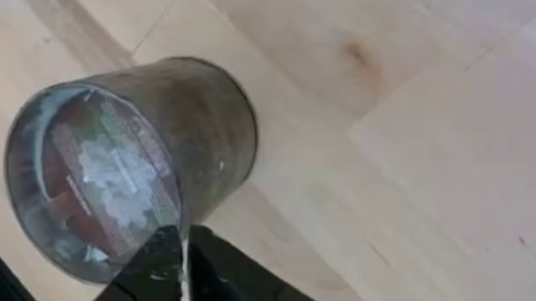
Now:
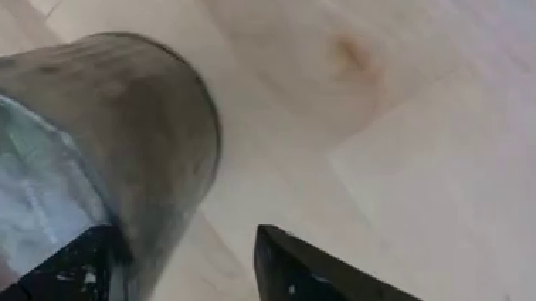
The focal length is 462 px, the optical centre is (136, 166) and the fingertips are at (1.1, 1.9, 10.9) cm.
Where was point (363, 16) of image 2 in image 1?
[361, 26]
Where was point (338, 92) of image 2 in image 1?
[350, 84]
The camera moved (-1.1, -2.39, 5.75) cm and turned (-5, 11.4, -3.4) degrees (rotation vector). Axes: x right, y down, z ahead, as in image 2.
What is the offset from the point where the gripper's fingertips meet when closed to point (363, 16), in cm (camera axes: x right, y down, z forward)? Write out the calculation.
Match in image 1: (361, 26)
Lens distortion: small
Corrected for the turn = (361, 26) rotated by (5, -11.4, 3.4) degrees = (269, 3)
Parallax in x = 269 − 363 = -94 px
Pixels from centre = 269 − 136 = 133 px
Depth = (focal length × move right − pixels from centre × move ahead) ÷ parallax = (462 × (-1.1) − 133 × 5.75) ÷ (-94) = (-508.2 − 764.75) ÷ (-94) = -1272.95 ÷ (-94) = 13.5 cm
Right of the camera = (x − centre x) × depth ÷ focal length = (363 − 136) × 13.5 ÷ 462 = 6.6 cm
Down from the camera = (y − centre y) × depth ÷ focal length = (16 − 166) × 13.5 ÷ 462 = -4.4 cm
From the fingertips = (right, down, depth) − fingertips = (6.6, -4.4, 13.5) − (1.1, 1.9, 10.9) = (5.5, -6.3, 2.6) cm
Is that point where the fingertips would close? no
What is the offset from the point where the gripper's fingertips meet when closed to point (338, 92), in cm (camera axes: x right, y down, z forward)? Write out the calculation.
Match in image 1: (350, 84)
Lens distortion: small
Corrected for the turn = (350, 84) rotated by (5, -11.4, 3.4) degrees = (254, 58)
Parallax in x = 254 − 338 = -84 px
Pixels from centre = 254 − 136 = 118 px
Depth = (focal length × move right − pixels from centre × move ahead) ÷ parallax = (462 × (-1.1) − 118 × 5.75) ÷ (-84) = (-508.2 − 678.5) ÷ (-84) = -1186.7 ÷ (-84) = 14.1 cm
Right of the camera = (x − centre x) × depth ÷ focal length = (338 − 136) × 14.1 ÷ 462 = 6.2 cm
Down from the camera = (y − centre y) × depth ÷ focal length = (92 − 166) × 14.1 ÷ 462 = -2.3 cm
From the fingertips = (right, down, depth) − fingertips = (6.2, -2.3, 14.1) − (1.1, 1.9, 10.9) = (5.1, -4.2, 3.2) cm
Is that point where the fingertips would close? no
